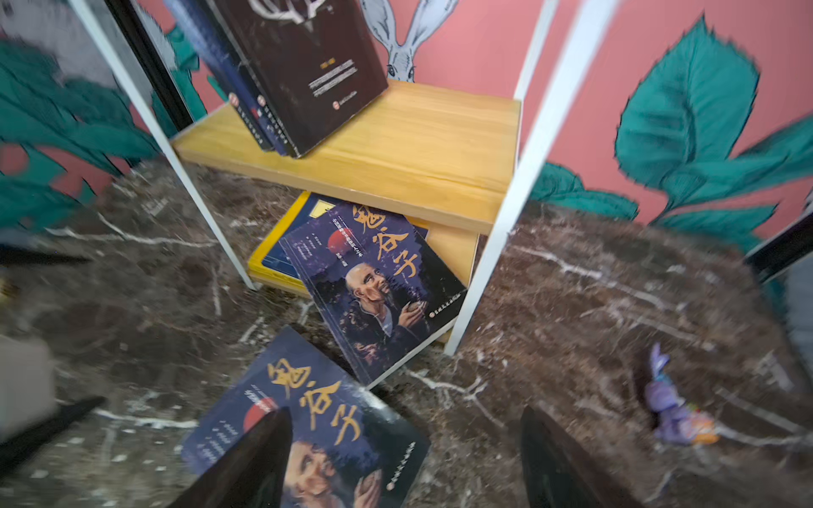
Query: Along the tool's pointing axis, how far past the tip is the black book located at column 303, row 43?
Result: 8.5 inches.
Query: Give the along-axis distance from the fingertip plane to the navy book located at column 388, row 295.
Result: 8.3 inches.
Query: What planar move lines the claw up with the black book located at column 303, row 43, no forward motion?
Result: 3.2 inches left; 5.2 inches up.
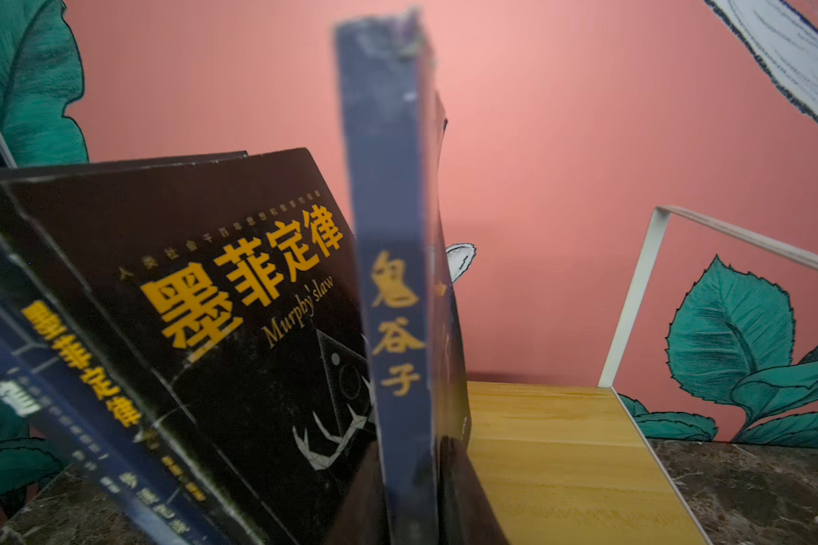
Query: What planar move lines the claw up with the navy book located at column 395, row 121, no forward motion?
Result: 0.1 inches left; 3.4 inches up.
